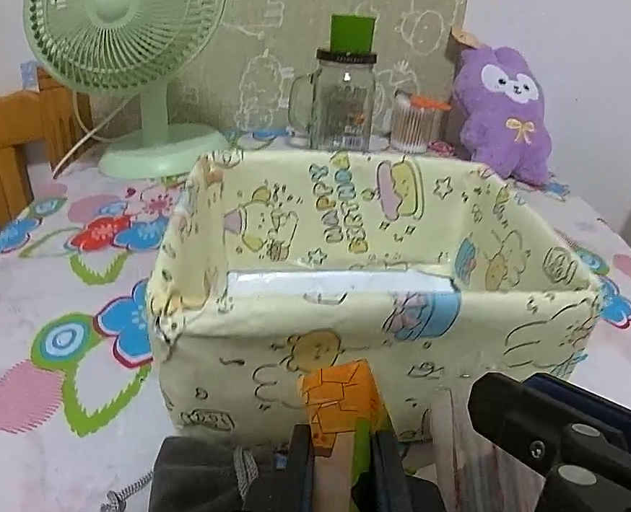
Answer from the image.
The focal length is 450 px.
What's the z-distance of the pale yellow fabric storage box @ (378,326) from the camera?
Around 0.157 m.
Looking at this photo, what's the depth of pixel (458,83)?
Around 0.578 m.
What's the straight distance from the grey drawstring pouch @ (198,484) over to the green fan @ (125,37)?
Around 0.406 m.
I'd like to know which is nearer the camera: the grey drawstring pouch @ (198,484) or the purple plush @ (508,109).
The grey drawstring pouch.
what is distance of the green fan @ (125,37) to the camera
Around 0.374 m.
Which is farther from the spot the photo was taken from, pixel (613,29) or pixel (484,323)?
Pixel (613,29).
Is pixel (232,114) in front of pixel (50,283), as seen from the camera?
No.
